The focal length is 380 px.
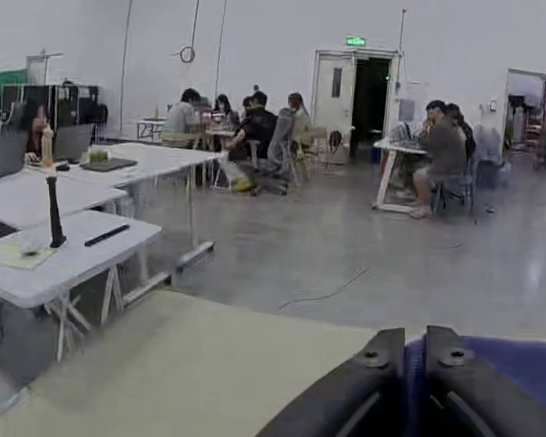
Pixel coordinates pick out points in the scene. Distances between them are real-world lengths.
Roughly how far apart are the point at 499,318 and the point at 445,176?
2.030m

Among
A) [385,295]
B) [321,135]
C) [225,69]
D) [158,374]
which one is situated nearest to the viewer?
[158,374]

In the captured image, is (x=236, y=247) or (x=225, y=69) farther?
(x=225, y=69)

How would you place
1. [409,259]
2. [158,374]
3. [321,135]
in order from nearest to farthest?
[158,374] → [409,259] → [321,135]

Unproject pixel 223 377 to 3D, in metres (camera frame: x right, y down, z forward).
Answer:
(-0.153, 0.418, 0.993)

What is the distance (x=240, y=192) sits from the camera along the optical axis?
4.879 meters

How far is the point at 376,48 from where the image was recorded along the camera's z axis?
605.0 centimetres

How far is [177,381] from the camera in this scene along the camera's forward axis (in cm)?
97.1

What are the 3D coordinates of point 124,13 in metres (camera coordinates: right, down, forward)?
(-3.608, -4.215, 7.519)

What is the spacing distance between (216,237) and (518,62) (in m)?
5.773

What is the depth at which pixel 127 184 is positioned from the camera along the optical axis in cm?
189.4

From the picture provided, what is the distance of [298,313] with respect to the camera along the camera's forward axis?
2.215 metres

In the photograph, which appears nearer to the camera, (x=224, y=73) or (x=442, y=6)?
(x=442, y=6)

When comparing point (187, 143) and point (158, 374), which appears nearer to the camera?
point (158, 374)

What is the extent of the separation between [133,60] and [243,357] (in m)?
8.140

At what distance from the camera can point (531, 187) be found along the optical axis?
17.855 feet

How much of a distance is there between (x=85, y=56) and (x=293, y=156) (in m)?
6.359

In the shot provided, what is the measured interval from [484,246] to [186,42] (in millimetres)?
6673

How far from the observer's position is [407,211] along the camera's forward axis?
4.038 metres

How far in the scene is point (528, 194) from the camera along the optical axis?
494.3 cm

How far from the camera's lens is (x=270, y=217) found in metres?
3.938

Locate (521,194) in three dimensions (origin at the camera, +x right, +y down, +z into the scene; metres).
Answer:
(3.729, -0.286, 4.942)

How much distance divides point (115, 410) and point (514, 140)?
7.235 meters
